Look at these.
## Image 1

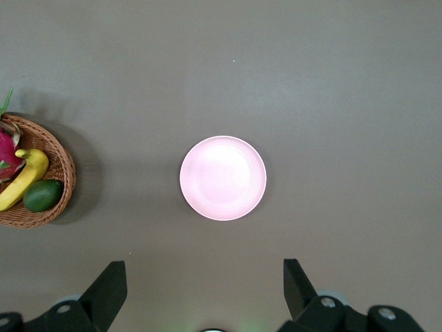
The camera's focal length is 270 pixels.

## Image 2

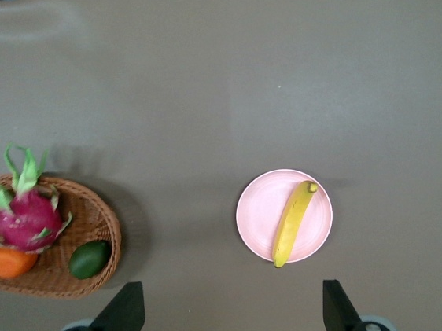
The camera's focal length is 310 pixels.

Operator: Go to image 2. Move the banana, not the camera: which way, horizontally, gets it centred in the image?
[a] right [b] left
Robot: [b]
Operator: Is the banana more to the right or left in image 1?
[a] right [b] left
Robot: [b]
